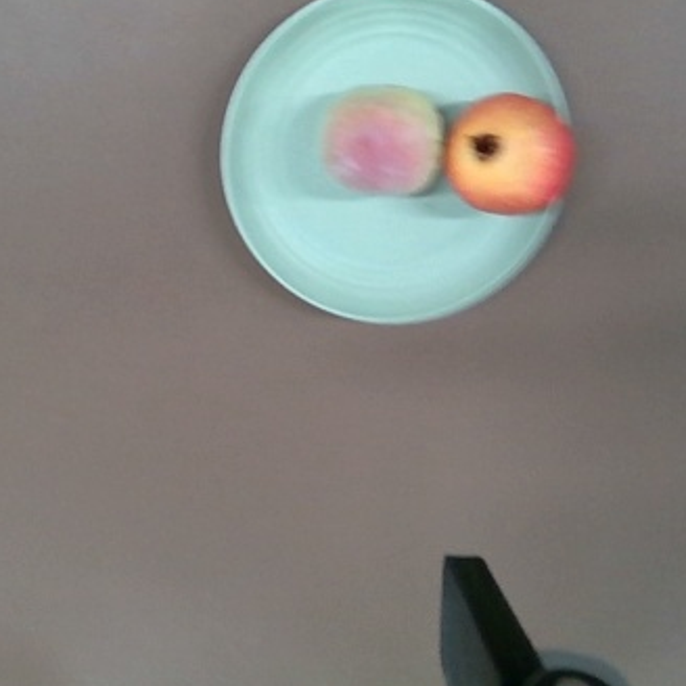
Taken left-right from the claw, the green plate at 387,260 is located 10.1 cm to the right.
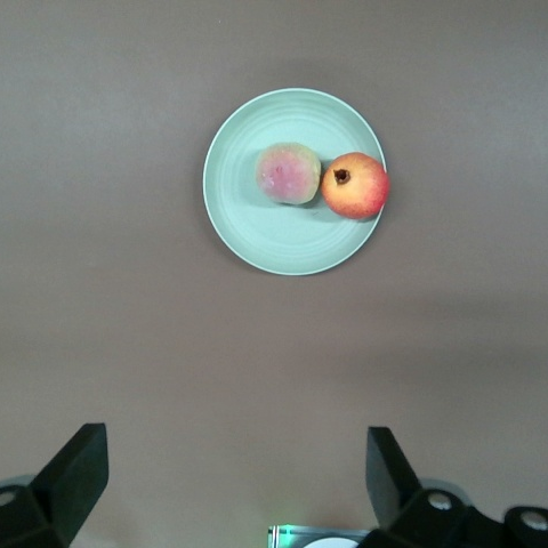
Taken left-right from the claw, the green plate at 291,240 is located 4.3 cm to the right.
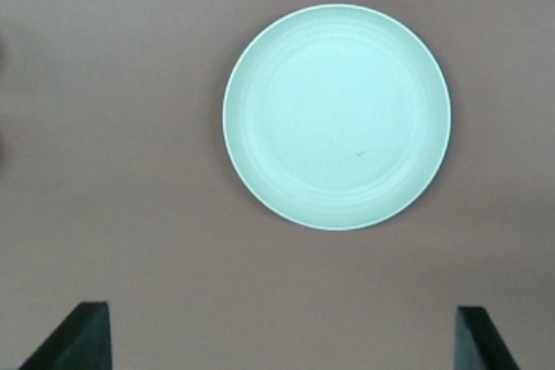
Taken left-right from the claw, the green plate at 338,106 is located 2.7 cm to the right.
